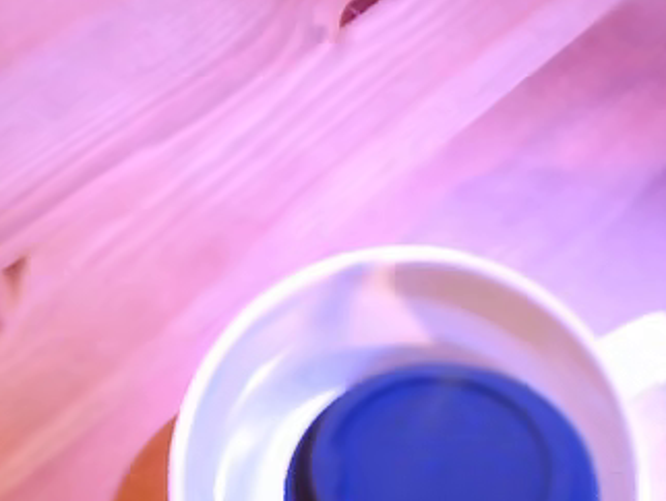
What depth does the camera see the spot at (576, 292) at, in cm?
Depth: 25.5 centimetres.
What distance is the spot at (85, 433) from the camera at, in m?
About 0.237 metres.
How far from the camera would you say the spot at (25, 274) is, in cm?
Somewhere near 25.1 centimetres.
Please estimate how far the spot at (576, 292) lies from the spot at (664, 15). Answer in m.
Approximately 0.097 metres.
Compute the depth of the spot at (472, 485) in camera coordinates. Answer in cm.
Looks like 9.4 centimetres.
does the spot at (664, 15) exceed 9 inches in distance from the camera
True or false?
true
